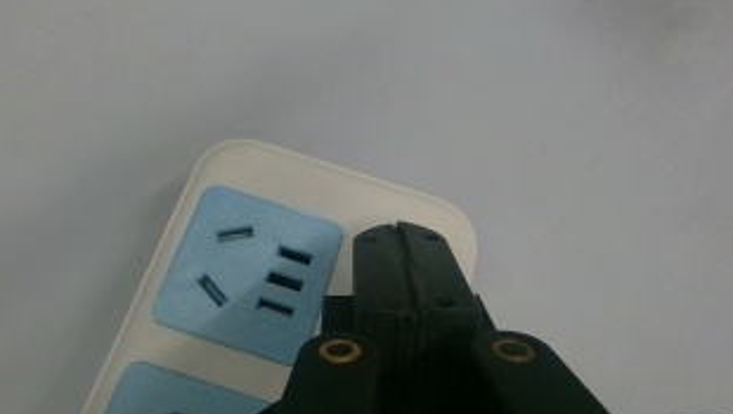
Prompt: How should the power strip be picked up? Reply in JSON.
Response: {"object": "power strip", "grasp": "hold the outer casing by its sides", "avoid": "putting anything into the slots"}

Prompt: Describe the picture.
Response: A closed black gripper is held over a white power strip with blue socket panels, lying on a plain pale grey surface.

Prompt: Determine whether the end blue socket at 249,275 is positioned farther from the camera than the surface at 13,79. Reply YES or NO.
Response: NO.

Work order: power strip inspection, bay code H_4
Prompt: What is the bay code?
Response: The bay code is H_4.

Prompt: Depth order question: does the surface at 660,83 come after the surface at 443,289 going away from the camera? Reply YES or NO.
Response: YES.

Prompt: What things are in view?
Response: Power strip, black gripper, pale surface

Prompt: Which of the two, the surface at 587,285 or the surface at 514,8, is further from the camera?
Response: The surface at 514,8.

